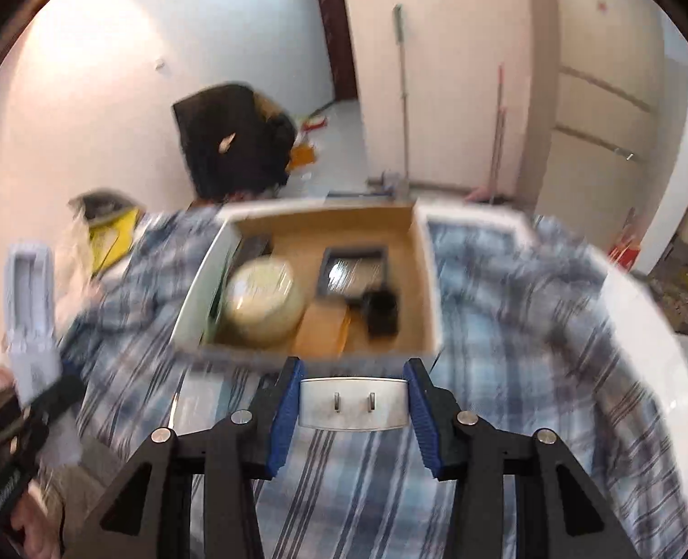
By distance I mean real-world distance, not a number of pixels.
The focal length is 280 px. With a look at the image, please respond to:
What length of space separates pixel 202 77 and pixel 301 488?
8.093 ft

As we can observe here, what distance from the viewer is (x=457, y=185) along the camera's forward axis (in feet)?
5.045

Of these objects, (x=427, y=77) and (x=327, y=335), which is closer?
(x=327, y=335)

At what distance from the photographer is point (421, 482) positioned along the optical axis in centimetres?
15.8

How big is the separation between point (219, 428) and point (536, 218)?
0.413 meters

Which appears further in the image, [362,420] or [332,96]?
[332,96]

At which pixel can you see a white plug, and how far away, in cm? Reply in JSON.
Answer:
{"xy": [352, 403], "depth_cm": 9.3}

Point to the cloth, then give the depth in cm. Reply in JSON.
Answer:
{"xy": [511, 353], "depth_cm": 21.4}

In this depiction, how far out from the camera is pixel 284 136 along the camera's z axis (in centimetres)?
126.1

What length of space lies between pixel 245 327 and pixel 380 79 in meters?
1.523

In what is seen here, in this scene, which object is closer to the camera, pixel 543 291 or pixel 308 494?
pixel 308 494

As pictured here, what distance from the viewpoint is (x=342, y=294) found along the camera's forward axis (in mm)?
259

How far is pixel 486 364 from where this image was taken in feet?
0.698

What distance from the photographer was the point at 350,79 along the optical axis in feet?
11.035

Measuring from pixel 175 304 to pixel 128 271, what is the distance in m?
0.143

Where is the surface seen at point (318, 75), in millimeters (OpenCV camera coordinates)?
(-372, -2844, 3126)

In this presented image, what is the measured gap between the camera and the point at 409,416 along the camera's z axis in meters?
0.097

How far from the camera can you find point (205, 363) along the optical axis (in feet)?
0.795

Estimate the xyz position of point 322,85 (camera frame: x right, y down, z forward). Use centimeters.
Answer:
(-32.2, -277.3, 328.8)
